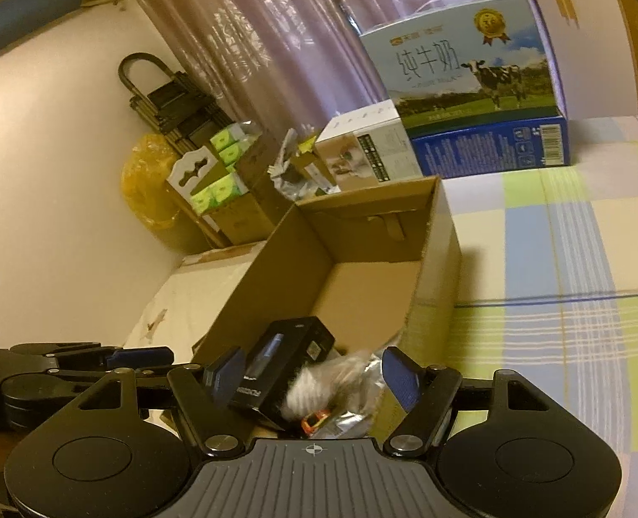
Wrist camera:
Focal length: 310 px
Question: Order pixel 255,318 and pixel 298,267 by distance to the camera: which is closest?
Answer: pixel 255,318

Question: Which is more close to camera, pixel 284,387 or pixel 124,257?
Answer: pixel 284,387

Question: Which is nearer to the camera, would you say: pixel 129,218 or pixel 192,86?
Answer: pixel 129,218

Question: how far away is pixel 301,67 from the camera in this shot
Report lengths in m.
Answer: 1.42

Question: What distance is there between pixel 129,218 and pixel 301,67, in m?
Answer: 1.18

